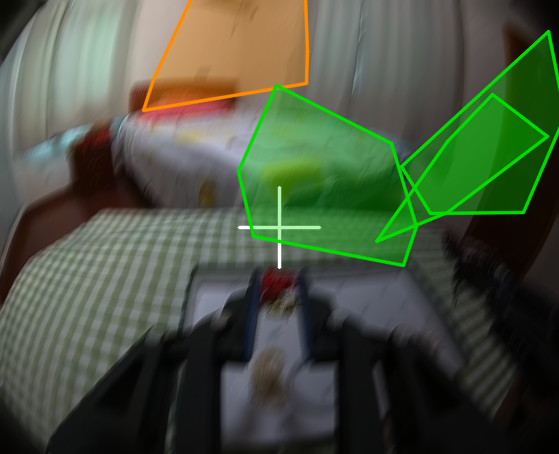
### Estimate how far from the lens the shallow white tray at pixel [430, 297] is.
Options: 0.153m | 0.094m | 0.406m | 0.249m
0.249m

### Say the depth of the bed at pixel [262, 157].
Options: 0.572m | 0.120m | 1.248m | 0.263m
0.572m

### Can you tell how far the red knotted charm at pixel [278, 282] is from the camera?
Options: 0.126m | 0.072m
0.126m

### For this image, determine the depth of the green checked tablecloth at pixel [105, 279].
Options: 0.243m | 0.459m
0.243m

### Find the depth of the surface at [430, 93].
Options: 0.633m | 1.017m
1.017m

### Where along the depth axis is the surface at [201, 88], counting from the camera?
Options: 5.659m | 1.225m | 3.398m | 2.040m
2.040m

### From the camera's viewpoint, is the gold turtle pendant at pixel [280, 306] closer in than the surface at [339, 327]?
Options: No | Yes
No

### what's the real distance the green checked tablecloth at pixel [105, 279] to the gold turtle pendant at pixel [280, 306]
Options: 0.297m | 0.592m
0.297m

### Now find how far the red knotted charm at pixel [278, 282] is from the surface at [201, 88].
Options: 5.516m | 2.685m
2.685m

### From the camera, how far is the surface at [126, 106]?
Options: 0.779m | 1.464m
1.464m

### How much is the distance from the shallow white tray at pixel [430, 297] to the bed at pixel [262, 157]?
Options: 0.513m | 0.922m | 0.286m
0.513m

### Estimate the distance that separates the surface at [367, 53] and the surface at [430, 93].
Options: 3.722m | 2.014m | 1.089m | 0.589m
0.589m

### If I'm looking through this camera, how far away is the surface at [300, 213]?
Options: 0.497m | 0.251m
0.497m

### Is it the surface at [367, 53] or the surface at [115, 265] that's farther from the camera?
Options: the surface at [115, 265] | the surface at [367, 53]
the surface at [367, 53]

